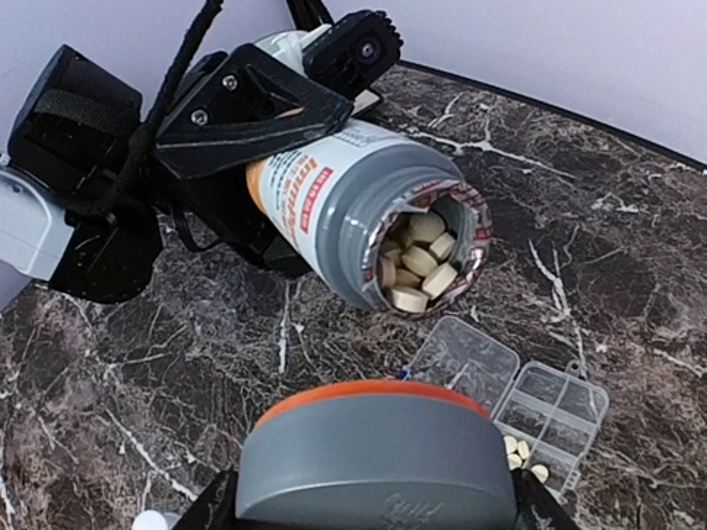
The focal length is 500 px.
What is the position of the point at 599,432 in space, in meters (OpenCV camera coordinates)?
(0.163, 0.114, 0.295)

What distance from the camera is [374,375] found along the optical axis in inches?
14.47

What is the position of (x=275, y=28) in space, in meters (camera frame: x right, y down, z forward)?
(-0.124, -0.367, 0.715)

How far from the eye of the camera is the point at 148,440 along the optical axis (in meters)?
0.379

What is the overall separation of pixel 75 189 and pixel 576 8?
0.460 meters

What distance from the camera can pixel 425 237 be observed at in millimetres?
145

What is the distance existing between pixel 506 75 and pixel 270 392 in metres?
0.438

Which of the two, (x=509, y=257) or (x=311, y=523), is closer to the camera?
(x=311, y=523)

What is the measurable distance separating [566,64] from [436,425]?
0.513 meters

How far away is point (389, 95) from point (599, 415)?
0.435m

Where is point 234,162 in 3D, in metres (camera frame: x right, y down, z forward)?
(-0.045, -0.038, 0.183)

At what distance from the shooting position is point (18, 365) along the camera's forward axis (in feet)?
1.538

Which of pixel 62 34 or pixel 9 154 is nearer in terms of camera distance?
pixel 9 154

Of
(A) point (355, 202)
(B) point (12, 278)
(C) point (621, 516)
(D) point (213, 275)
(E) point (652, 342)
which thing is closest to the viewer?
(A) point (355, 202)

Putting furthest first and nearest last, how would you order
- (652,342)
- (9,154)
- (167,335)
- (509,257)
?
1. (167,335)
2. (509,257)
3. (652,342)
4. (9,154)

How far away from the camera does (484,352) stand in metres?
0.356

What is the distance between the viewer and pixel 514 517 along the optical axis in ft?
0.259

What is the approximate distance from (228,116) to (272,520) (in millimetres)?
165

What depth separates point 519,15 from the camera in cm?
47.1

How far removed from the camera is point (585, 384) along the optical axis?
0.307m

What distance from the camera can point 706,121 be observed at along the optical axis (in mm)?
387

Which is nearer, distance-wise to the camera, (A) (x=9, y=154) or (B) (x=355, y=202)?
(B) (x=355, y=202)
